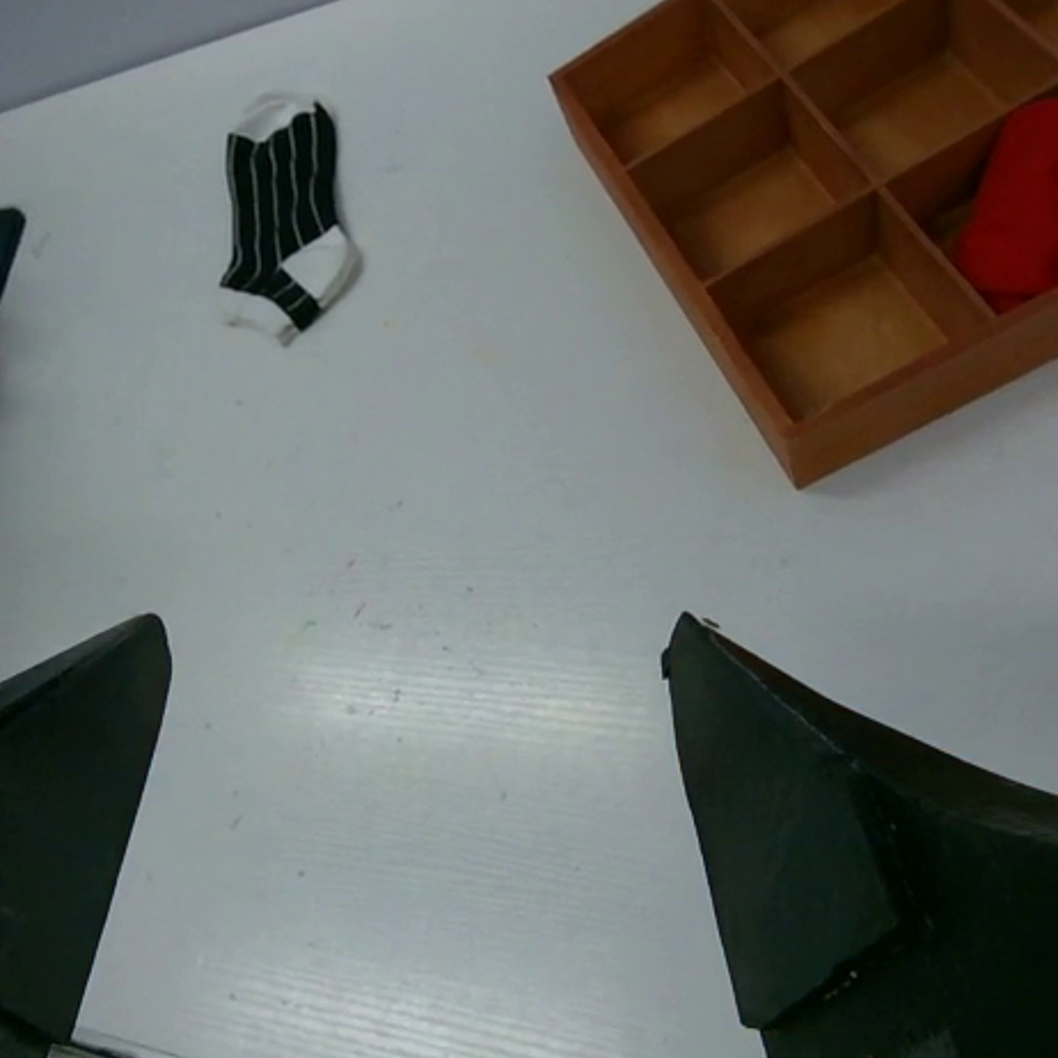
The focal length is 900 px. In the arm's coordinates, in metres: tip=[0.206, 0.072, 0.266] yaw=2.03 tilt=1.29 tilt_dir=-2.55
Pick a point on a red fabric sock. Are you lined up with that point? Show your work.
Red fabric sock: at (1056, 207)
Going straight down, the gripper lands at: (719, 792)
Gap right in the image ≈ 0.162 m
Gap up in the image ≈ 0.210 m
Image right, in the arm's axes = (cos(yaw), sin(yaw)) = (cos(2.03), sin(2.03)) = (-0.443, 0.896)
Image up, in the arm's axes = (-sin(yaw), cos(yaw)) = (-0.896, -0.443)
Move = gap right × image right + gap up × image up = 0.162 × (-0.443, 0.896) + 0.210 × (-0.896, -0.443) = (-0.260, 0.052) m
New position = tip + move = (0.206, 0.072) + (-0.260, 0.052) = (-0.054, 0.124) m
Distance to move = √((-0.260)² + 0.052²) = 0.265 m
Lined up (within 0.02 m)? 0.265 ≥ 0.02, so no
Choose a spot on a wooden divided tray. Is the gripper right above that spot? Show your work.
Wooden divided tray: at (791, 138)
Going straight down, the gripper lands at: (719, 792)
Gap right in the image ≈ 0.073 m
Gap up in the image ≈ 0.313 m
Image right, in the arm's axes = (cos(yaw), sin(yaw)) = (cos(2.03), sin(2.03)) = (-0.443, 0.896)
Image up, in the arm's axes = (-sin(yaw), cos(yaw)) = (-0.896, -0.443)
Move = gap right × image right + gap up × image up = 0.073 × (-0.443, 0.896) + 0.313 × (-0.896, -0.443) = (-0.313, -0.073) m
New position = tip + move = (0.206, 0.072) + (-0.313, -0.073) = (-0.107, -0.001) m
Distance to move = √((-0.313)² + (-0.073)²) = 0.321 m
Lined up (within 0.02 m)? 0.321 ≥ 0.02, so no
